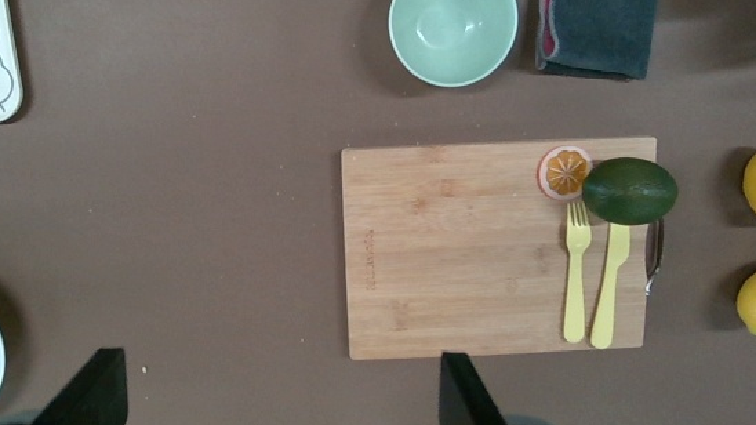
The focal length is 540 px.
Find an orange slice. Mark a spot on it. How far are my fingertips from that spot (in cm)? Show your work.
Where the fingertips would meet: pixel (288, 365), depth ≈ 16.4 cm
Orange slice: pixel (563, 169), depth ≈ 55.1 cm
Ahead = object depth − fingertip depth = 55.1 − 16.4 = 38.7 cm
Right of the fingertips ≈ 26.0 cm
Down from the fingertips ≈ -6.2 cm
Total distance = √(ahead² + right² + down²) = √(38.7² + 26.0² + (-6.2)²) = 47.0 cm
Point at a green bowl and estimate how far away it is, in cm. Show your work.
Pixel: (453, 8)
Edges: (389, 20), (516, 20)
Apparent span = 516 − 389 = 127 px
True span ≈ 11.7 cm
Depth = focal length × true span ÷ apparent span = 540 × 11.7 ÷ 127 = 49.7 cm
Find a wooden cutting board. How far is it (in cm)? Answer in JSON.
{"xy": [455, 257], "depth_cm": 57.5}
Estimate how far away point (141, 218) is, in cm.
58.6
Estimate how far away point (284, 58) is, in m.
0.55
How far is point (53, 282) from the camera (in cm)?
60.2
